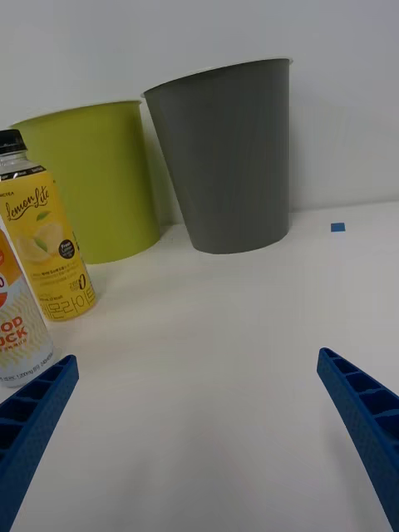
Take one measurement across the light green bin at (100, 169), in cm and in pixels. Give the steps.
Actual size ≈ 22.6 cm
Edge pixels: (76, 109), (100, 262)
Apparent size = √((100 − 76)² + (262 − 109)²) = 155 px
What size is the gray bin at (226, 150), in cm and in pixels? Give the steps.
Actual size ≈ 22.5 cm
Edge pixels: (215, 69), (252, 248)
Apparent size = √((252 − 215)² + (248 − 69)²) = 183 px
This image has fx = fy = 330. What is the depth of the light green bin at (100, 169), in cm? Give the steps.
Depth = focal length × actual size / apparent size = 330 × 22.6 / 155 = 48.1 cm
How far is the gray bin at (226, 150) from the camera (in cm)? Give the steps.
Depth = focal length × actual size / apparent size = 330 × 22.5 / 183 = 40.6 cm
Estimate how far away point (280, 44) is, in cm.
48.5
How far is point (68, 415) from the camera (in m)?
0.239
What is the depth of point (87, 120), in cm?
44.2
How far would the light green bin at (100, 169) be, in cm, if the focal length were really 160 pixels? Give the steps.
Depth = focal length × actual size / apparent size = 160 × 22.6 / 155 = 23.3 cm
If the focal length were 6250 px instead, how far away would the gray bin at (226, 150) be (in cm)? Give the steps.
Depth = focal length × actual size / apparent size = 6250 × 22.5 / 183 = 768.4 cm
